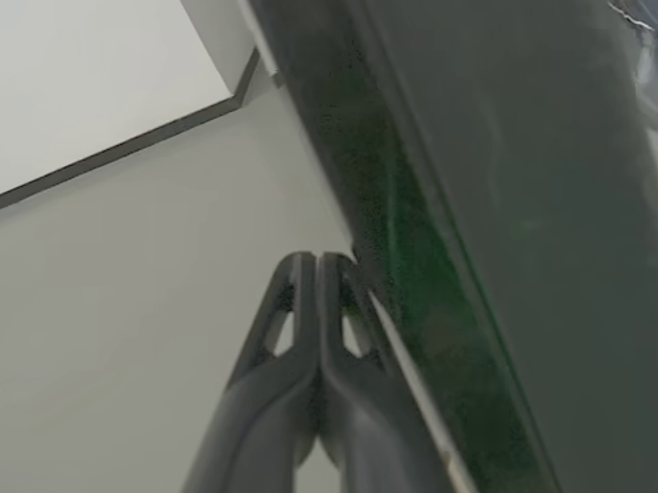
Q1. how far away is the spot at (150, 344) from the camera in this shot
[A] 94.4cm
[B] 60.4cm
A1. [A]

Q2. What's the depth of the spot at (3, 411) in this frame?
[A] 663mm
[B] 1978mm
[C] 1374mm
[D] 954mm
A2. [D]

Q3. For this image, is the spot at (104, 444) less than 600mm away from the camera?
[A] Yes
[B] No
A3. [B]

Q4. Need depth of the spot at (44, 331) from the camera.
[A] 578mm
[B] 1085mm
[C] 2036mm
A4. [B]

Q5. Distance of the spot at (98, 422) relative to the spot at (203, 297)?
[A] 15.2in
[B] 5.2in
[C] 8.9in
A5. [C]

